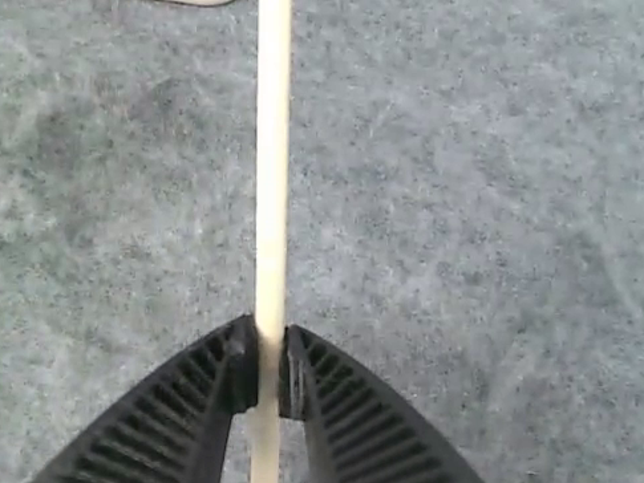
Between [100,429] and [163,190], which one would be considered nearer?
[100,429]

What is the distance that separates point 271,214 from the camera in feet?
0.404

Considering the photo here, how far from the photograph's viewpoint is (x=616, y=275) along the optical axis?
0.198m

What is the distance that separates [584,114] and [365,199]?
93mm

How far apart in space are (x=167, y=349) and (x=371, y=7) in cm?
15.5

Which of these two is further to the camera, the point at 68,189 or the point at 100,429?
the point at 68,189

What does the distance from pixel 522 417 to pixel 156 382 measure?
11.4 centimetres

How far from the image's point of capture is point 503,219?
0.666 feet

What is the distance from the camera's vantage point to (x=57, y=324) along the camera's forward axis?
172 millimetres

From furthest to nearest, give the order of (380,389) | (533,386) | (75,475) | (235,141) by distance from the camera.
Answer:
(235,141)
(533,386)
(380,389)
(75,475)

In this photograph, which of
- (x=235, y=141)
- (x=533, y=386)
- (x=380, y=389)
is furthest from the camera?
(x=235, y=141)

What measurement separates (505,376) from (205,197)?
0.109m

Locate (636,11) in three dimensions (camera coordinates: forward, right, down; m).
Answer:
(0.253, 0.131, -0.096)

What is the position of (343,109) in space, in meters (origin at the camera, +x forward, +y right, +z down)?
(0.216, 0.008, -0.048)

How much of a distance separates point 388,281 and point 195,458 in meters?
0.107

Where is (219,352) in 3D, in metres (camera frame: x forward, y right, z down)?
(0.122, -0.021, 0.023)

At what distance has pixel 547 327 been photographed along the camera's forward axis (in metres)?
0.188

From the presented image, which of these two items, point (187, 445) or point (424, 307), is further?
point (424, 307)

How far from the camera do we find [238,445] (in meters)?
0.160

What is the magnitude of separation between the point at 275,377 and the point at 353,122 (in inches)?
4.44

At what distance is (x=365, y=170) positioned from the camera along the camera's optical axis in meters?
0.206

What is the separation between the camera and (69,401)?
0.163 m

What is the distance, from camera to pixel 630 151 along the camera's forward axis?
8.68 inches
